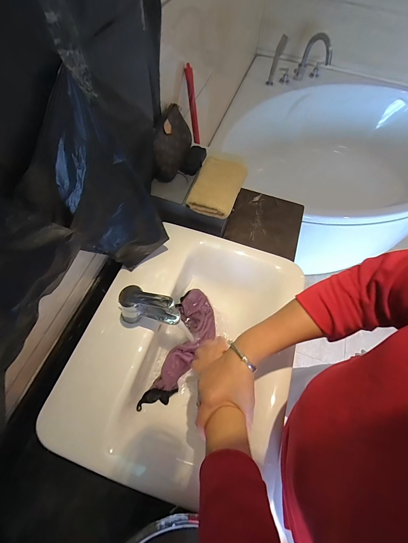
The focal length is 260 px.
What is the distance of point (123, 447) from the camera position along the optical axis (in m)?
0.47

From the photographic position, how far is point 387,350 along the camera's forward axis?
25.7 cm

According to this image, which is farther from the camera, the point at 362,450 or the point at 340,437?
the point at 340,437

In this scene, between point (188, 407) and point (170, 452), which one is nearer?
point (170, 452)

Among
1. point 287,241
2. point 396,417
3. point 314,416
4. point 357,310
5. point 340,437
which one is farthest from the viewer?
point 287,241

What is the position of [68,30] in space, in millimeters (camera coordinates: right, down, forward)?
(-163, -288, 306)

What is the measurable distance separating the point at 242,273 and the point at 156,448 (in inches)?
16.94

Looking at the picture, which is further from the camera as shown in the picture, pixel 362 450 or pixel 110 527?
pixel 110 527

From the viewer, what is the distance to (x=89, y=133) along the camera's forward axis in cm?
36.4

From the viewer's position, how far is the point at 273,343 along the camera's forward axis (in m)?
0.39

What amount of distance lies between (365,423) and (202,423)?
23.2cm

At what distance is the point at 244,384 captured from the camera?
37.0 centimetres

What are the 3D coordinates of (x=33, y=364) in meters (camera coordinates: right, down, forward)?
(-0.335, 0.184, 0.504)

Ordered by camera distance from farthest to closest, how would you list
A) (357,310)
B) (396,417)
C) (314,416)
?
(357,310), (314,416), (396,417)

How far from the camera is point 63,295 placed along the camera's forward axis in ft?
1.70

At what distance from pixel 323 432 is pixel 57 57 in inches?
20.22

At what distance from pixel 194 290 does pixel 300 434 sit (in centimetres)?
42.1

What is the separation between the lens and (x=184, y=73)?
2.519ft

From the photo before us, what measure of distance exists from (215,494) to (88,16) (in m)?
0.59

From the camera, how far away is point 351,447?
0.21 meters

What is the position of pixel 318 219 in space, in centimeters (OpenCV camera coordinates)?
(51.9, -23.8, 116.2)

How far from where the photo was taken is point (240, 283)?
68.9 cm

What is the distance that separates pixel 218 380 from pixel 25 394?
39.1 cm
